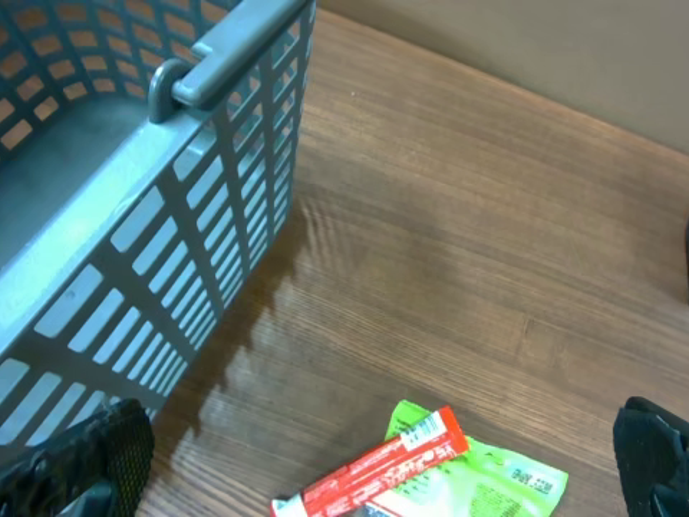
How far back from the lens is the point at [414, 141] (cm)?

50.0 centimeters

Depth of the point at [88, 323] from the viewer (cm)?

18.8 centimeters

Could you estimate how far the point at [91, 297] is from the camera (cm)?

17.8 centimeters

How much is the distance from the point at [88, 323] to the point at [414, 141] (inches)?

15.3 inches

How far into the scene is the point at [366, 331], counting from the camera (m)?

0.408 meters

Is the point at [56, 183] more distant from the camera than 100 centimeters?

no

